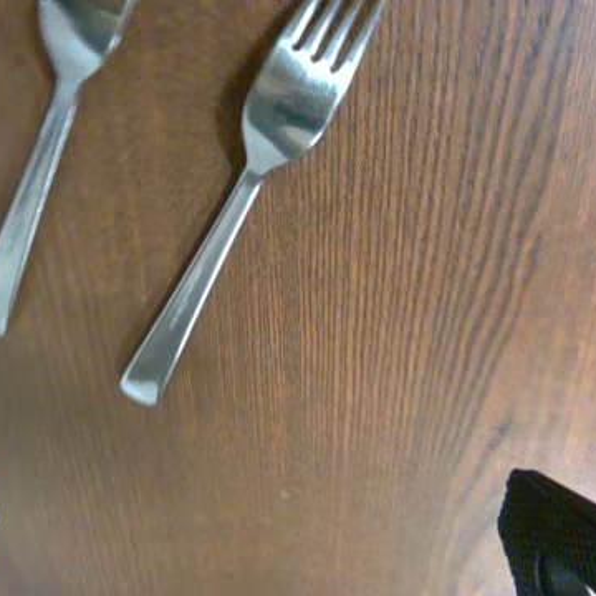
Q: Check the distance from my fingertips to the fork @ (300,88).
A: 126 millimeters.
